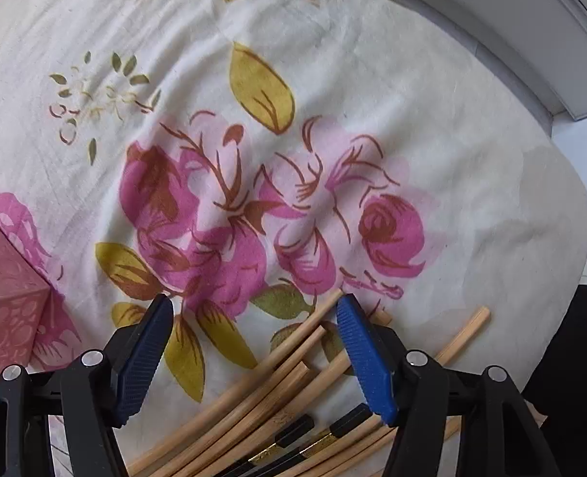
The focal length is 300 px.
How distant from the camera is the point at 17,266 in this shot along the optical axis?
105 mm

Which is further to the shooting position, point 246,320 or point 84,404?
point 246,320

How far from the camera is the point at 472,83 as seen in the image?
0.126 m

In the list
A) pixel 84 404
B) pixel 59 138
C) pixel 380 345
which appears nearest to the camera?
pixel 84 404

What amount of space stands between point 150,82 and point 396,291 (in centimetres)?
15.2

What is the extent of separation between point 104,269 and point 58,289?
0.035m

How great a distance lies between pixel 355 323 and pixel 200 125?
103 mm

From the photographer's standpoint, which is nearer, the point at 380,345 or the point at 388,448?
the point at 380,345

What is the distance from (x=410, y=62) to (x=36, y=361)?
0.270 metres

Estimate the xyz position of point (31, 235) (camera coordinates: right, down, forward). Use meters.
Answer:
(-0.142, 0.000, 0.116)

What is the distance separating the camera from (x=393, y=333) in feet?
0.309

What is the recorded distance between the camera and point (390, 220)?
4.99 inches

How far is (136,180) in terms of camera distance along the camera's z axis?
11.8cm

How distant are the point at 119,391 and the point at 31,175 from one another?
137mm

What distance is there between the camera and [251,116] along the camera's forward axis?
0.396 ft

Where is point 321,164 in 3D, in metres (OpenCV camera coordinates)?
(0.012, -0.031, 0.123)

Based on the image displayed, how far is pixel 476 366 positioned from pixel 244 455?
0.133 metres

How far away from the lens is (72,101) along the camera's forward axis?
0.377 ft

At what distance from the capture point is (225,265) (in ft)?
0.406

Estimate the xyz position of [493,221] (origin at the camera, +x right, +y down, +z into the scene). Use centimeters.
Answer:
(10.4, -0.8, 12.9)

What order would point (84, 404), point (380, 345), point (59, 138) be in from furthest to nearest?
point (59, 138) > point (380, 345) > point (84, 404)

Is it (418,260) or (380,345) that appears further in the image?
(418,260)

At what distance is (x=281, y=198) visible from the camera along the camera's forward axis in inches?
4.86
